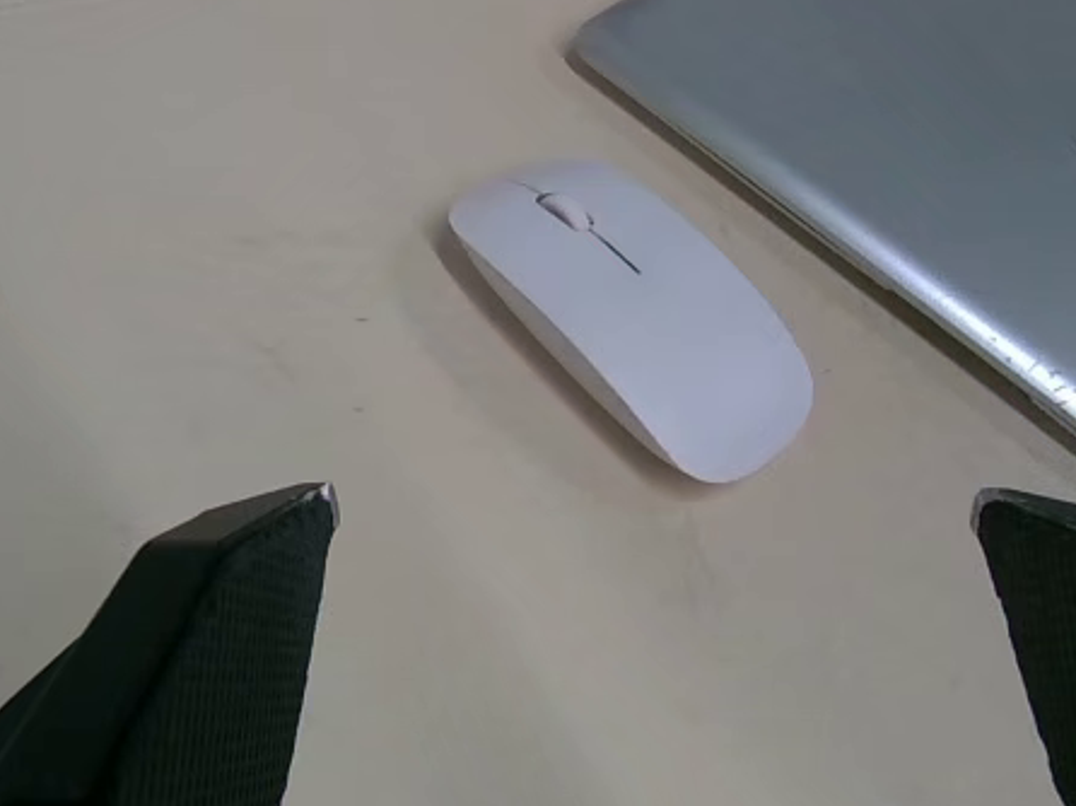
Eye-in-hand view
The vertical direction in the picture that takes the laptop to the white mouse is down.
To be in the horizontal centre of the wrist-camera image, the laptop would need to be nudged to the left.
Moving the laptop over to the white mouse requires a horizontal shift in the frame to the left.
